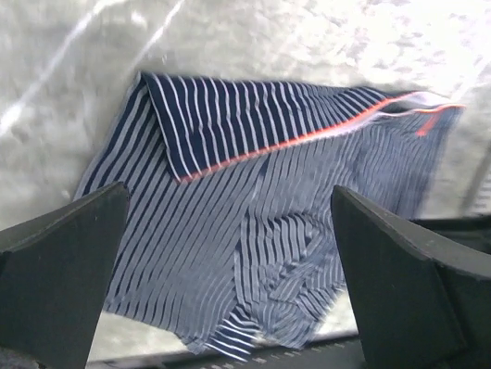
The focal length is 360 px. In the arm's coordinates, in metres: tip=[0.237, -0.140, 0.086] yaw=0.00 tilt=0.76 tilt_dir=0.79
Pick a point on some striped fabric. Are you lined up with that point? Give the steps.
Striped fabric: pixel (229, 258)
Where the gripper would land if it went straight down: (169, 145)
Offset right in the image ≈ 0.046 m
Offset up in the image ≈ -0.105 m
Image right, in the arm's axes = (cos(yaw), sin(yaw)) = (cos(0.00), sin(0.00)) = (1.000, 0.000)
Image up, in the arm's axes = (-sin(yaw), cos(yaw)) = (0.000, 1.000)
Move = offset right · image right + offset up · image up = 0.046 · (1.000, 0.000) + (-0.105) · (0.000, 1.000) = (0.046, -0.105) m
Target = tip + move = (0.237, -0.140) + (0.046, -0.105) = (0.283, -0.245) m
Distance to move = √(0.046² + (-0.105)²) = 0.115 m
Lined up (within 0.02 m)? 0.115 ≥ 0.02, so no
